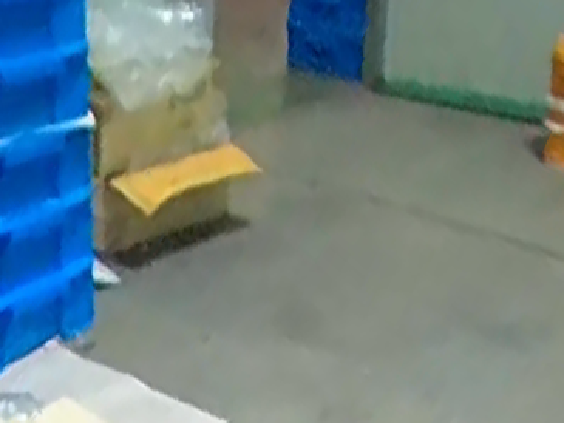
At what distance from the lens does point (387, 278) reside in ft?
6.049

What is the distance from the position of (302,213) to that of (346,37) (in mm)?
971

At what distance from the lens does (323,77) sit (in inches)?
111.67

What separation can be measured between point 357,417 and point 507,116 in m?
0.898

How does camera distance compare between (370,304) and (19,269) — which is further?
(370,304)

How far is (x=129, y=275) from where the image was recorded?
5.436ft

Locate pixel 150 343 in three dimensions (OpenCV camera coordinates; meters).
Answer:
(-0.199, 0.201, 1.677)

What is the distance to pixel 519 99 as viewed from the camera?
76.13 inches

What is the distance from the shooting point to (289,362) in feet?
5.153

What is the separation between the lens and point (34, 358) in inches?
55.64

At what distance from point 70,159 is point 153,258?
0.354 meters

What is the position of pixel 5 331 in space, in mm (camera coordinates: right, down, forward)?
(-349, 151, 1402)

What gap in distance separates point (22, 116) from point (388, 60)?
4.443ft

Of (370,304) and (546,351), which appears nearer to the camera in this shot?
(546,351)

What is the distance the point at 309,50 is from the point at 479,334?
151.8cm

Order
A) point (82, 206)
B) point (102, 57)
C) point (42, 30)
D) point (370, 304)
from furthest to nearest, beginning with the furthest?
1. point (370, 304)
2. point (102, 57)
3. point (82, 206)
4. point (42, 30)

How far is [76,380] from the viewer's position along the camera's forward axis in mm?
1362

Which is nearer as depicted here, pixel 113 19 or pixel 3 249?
pixel 3 249

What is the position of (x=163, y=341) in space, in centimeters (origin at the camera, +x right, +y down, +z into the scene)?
(-17.4, 19.2, 161.8)

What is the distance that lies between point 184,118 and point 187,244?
0.668ft

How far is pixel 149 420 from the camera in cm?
131.7

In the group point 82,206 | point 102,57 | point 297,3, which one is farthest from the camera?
point 297,3

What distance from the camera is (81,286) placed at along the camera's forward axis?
148.0 cm
